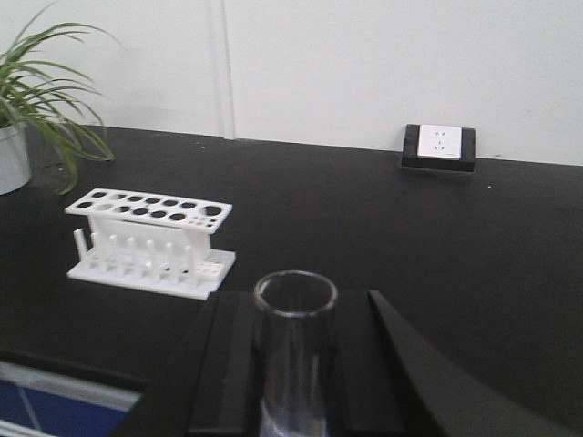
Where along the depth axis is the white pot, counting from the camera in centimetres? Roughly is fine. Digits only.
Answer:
88
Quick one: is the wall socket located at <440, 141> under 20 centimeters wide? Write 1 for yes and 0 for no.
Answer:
1
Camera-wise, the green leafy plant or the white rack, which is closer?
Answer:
white rack
